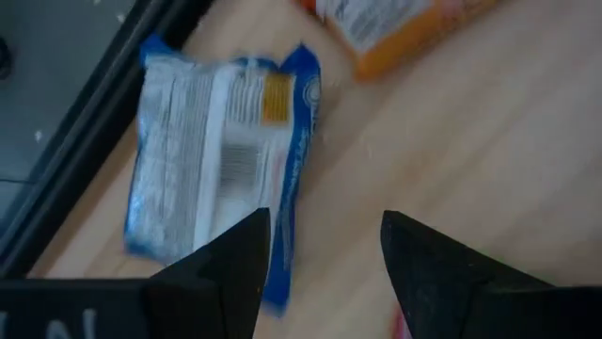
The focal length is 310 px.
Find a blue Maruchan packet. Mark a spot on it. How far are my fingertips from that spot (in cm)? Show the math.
Where the fingertips would meet: at (331, 225), depth ≈ 11.0 cm
Blue Maruchan packet: at (229, 112), depth ≈ 13.8 cm
Forward = object depth − fingertip depth = 13.8 − 11.0 = 2.8 cm
Right of the fingertips ≈ -4.4 cm
Down from the fingertips ≈ -4.6 cm
Total distance = √(forward² + right² + down²) = √(2.8² + (-4.4)² + (-4.6)²) = 7.0 cm
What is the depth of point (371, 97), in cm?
15.7
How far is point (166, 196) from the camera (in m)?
0.147
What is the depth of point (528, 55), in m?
0.136
